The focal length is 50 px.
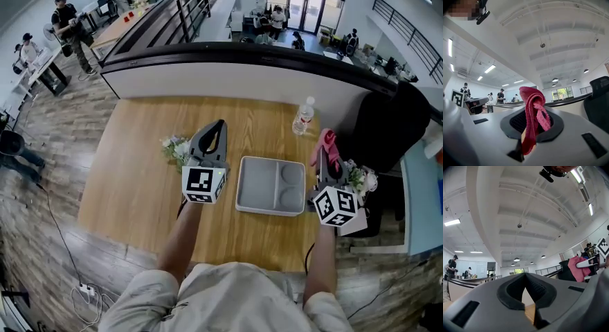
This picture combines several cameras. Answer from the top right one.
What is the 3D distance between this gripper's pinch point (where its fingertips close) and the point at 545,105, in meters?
0.463

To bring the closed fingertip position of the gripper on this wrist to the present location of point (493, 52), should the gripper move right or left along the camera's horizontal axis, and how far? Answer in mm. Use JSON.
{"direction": "left", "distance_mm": 829}

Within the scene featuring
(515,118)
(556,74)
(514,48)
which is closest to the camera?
(515,118)

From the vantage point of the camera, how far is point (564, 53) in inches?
94.27

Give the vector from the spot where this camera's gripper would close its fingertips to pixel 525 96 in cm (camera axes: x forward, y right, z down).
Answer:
(0.4, -1.1, -1.8)

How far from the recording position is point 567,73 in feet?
14.642

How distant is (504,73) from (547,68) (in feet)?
12.989

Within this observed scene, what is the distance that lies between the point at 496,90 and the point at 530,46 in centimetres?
635.6

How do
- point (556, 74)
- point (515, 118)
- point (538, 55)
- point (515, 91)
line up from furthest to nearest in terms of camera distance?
point (515, 91) → point (556, 74) → point (538, 55) → point (515, 118)

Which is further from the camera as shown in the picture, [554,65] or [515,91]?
[515,91]

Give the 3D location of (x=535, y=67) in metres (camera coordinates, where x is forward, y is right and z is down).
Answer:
(3.937, 0.756, -1.327)

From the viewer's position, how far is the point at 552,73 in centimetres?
482.5

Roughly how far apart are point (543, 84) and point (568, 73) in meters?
3.565

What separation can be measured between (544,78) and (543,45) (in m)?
4.382

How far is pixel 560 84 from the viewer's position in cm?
516.6

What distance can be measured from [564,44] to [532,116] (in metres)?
3.681

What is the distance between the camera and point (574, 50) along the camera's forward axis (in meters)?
1.927

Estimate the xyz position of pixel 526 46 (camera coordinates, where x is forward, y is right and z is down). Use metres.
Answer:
(2.268, -0.049, -1.949)

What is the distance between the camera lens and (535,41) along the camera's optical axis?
1.970m

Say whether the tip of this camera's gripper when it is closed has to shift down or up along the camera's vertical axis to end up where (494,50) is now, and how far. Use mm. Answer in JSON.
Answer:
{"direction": "up", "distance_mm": 816}

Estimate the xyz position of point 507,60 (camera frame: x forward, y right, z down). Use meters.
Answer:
(1.386, -0.577, -0.670)

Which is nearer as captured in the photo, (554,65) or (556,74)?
(554,65)

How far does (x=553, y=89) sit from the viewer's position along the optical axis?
542.5 centimetres

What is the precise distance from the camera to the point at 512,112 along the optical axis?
7.4 centimetres

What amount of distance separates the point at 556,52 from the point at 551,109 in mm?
3671

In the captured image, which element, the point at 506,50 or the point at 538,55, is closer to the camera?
the point at 506,50

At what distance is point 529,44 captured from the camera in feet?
7.041
